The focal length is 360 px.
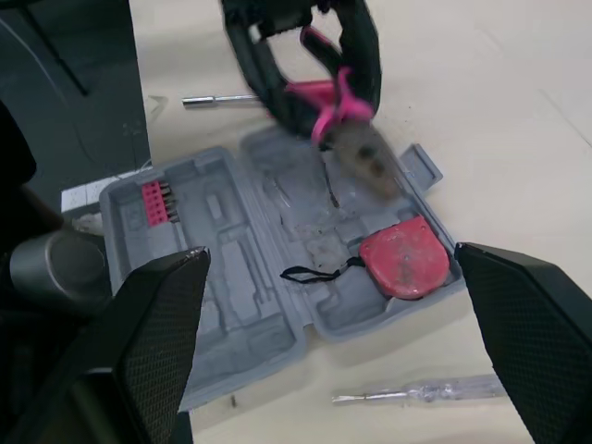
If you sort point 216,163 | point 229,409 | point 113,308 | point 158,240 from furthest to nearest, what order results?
point 216,163 → point 158,240 → point 229,409 → point 113,308

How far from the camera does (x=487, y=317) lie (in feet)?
0.29

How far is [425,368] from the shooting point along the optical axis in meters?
0.25

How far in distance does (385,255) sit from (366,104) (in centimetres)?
11.5

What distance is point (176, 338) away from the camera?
0.245 ft

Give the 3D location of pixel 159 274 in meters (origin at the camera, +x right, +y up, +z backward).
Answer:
(-0.028, -0.011, -0.074)

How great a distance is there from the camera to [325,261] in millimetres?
286

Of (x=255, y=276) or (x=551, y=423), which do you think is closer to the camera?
(x=551, y=423)

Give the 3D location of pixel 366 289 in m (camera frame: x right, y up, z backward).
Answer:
(0.052, -0.051, -0.275)

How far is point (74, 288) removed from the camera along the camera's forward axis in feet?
1.18

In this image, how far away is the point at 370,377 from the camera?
0.25 metres

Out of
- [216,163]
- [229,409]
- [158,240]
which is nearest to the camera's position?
[229,409]

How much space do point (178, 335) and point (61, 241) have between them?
36.1 centimetres

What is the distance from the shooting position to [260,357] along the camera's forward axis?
252 mm

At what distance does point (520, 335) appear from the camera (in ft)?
0.24

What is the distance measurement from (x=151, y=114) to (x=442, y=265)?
1.075 ft

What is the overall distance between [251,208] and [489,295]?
0.23m

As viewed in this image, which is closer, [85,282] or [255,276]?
[255,276]

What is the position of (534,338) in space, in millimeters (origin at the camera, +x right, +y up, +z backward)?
(45, -22, -69)

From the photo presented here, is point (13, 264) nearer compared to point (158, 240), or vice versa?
point (158, 240)

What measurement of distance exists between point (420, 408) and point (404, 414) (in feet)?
0.04

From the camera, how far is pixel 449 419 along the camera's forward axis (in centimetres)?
23.7

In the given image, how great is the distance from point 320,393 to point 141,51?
435 millimetres
